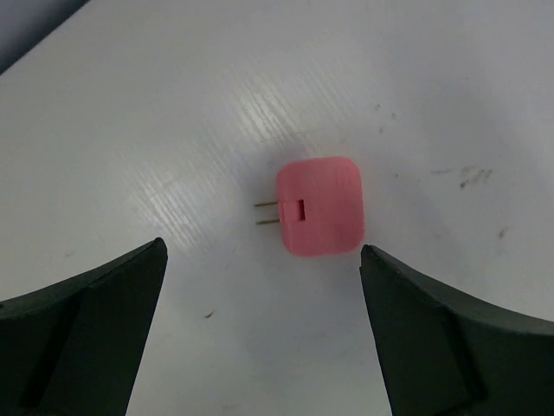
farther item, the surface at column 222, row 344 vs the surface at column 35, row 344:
the surface at column 222, row 344
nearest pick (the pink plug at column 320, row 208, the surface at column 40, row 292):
the surface at column 40, row 292
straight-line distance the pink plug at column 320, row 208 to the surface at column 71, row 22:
206mm
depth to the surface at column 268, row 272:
248mm
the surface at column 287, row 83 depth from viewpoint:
228mm
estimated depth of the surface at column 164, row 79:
227mm
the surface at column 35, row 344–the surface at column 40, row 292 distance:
24mm
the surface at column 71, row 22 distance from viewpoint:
221mm
